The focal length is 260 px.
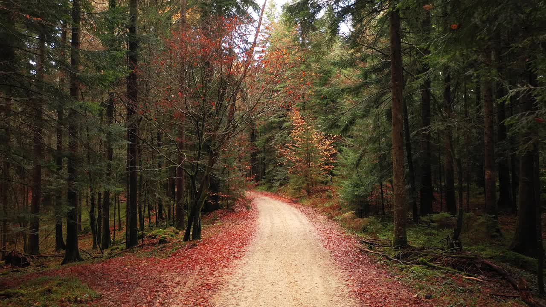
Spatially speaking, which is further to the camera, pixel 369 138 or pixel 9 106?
pixel 369 138

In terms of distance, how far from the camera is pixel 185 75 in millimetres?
9070

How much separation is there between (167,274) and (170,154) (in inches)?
385

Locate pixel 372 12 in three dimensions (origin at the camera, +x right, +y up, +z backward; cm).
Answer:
(324, 459, -841)

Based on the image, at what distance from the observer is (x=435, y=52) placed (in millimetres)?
4582

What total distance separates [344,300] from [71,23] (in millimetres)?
10289

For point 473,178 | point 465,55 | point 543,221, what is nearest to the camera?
point 465,55

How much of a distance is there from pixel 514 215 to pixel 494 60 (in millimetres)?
10043

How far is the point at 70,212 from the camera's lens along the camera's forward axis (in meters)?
9.42

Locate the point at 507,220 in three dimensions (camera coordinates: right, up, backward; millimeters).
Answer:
(11651, -3339, -12844)

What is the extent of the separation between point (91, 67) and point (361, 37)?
9684mm

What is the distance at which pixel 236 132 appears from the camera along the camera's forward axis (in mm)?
10750

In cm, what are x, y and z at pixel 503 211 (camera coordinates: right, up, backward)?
(1262, -319, -1415)

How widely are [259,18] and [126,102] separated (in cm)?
624

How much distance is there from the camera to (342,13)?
8625 mm

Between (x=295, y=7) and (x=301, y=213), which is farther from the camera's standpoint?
(x=301, y=213)

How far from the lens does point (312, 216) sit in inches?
637

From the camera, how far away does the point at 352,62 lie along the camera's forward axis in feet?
38.1

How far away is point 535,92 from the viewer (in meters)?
4.58

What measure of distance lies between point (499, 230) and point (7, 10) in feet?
54.5

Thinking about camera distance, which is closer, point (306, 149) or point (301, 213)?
point (301, 213)

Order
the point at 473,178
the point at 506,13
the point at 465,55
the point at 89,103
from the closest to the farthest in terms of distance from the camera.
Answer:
the point at 506,13 → the point at 465,55 → the point at 89,103 → the point at 473,178

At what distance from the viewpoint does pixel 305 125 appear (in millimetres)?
21125
